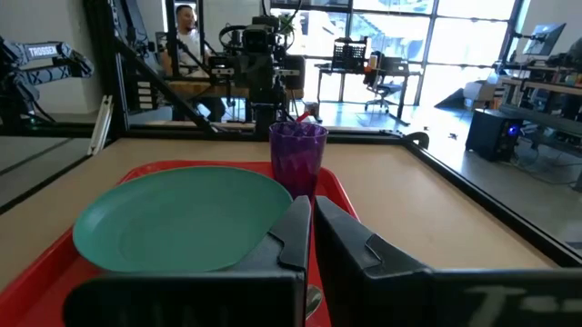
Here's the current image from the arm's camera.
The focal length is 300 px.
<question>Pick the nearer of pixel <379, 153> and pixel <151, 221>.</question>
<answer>Pixel <151, 221></answer>
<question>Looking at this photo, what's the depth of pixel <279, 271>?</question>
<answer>5.8 centimetres</answer>
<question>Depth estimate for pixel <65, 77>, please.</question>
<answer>82.3 centimetres</answer>
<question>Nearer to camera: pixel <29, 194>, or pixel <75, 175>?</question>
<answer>Pixel <29, 194></answer>
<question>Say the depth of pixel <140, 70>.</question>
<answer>75.4 centimetres</answer>
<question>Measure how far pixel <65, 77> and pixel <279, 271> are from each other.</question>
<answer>102.7 centimetres</answer>
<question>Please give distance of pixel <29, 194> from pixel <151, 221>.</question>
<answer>26.9 centimetres</answer>
